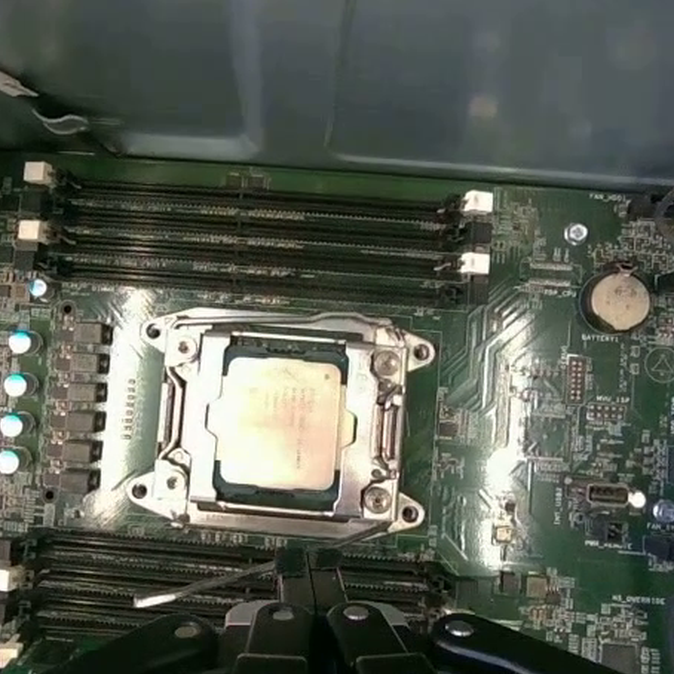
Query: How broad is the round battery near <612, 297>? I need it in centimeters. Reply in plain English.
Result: The real width of the round battery near <612, 297> is roughly 2.3 cm.
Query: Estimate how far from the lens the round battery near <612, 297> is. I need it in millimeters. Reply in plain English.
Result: The estimated depth of the round battery near <612, 297> from the camera is 200 mm.
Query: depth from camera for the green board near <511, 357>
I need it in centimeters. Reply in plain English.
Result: In camera coordinates, the green board near <511, 357> has a depth of 20.6 cm.
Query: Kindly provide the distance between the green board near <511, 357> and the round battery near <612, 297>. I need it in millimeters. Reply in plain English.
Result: As the crow flies, the green board near <511, 357> to the round battery near <612, 297> is 39 mm.
